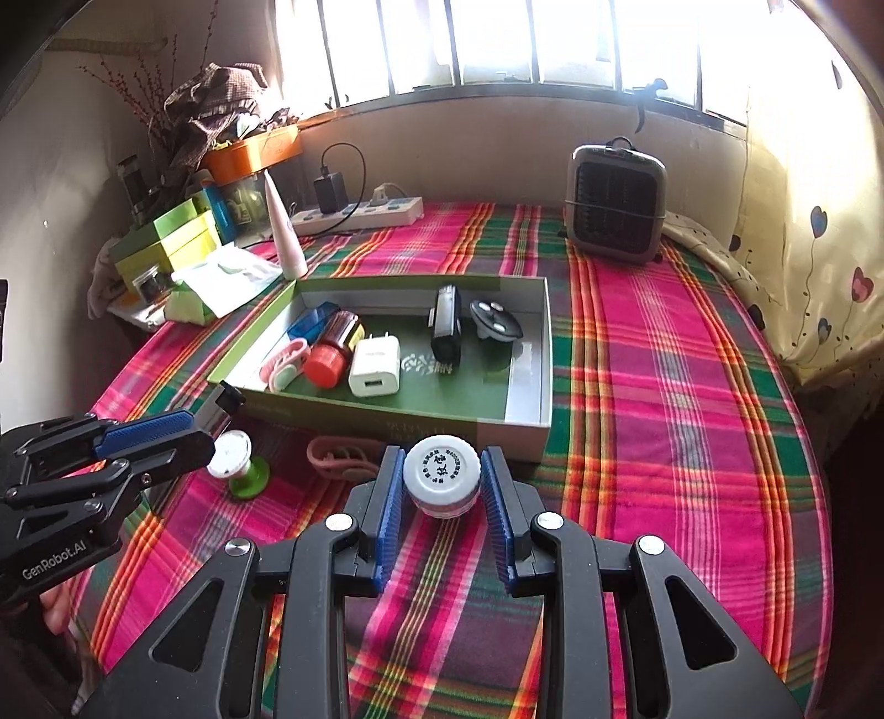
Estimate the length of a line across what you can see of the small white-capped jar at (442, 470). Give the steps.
True span ≈ 3.0 cm
Opposite edges: (442, 434), (442, 519)
Apparent span = 519 − 434 = 85 px
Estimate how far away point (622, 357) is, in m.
0.237
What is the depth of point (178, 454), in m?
0.111
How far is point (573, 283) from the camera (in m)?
0.319
